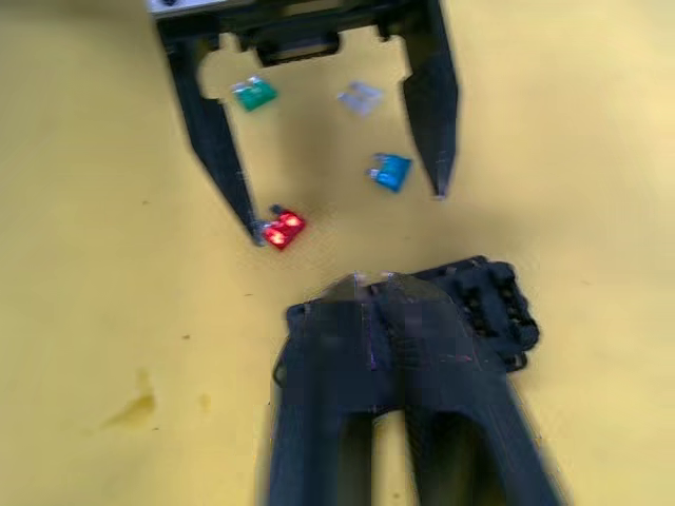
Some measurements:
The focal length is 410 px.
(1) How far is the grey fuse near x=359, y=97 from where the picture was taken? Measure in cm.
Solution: 22.2 cm
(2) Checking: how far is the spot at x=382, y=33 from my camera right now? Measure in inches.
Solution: 6.4 in
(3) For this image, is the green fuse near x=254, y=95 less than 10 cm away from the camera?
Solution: no
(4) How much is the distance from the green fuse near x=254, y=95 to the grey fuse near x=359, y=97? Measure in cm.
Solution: 5.6 cm
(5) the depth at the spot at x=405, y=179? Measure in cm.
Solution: 20.7 cm
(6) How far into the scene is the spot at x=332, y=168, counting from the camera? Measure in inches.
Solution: 8.1 in
